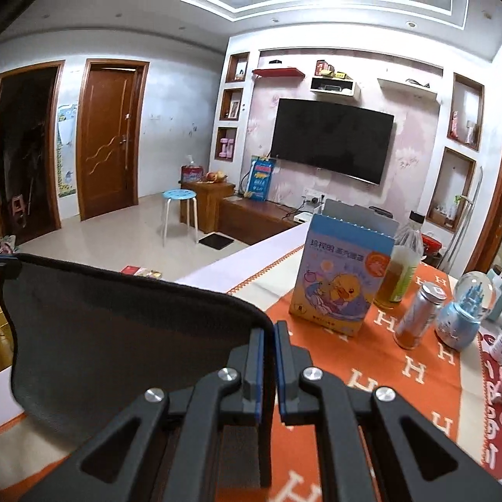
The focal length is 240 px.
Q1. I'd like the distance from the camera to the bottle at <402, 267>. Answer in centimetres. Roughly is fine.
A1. 39 cm.

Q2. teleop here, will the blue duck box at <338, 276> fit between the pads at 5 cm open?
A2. Nope.

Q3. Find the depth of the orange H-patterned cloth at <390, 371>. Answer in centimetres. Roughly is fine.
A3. 30 cm.

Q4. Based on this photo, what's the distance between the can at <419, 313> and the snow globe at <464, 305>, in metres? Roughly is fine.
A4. 0.14 m.

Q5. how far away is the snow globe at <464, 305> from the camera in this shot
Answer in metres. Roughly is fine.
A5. 0.33 m.

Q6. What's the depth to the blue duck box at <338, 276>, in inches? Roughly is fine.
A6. 13 in.

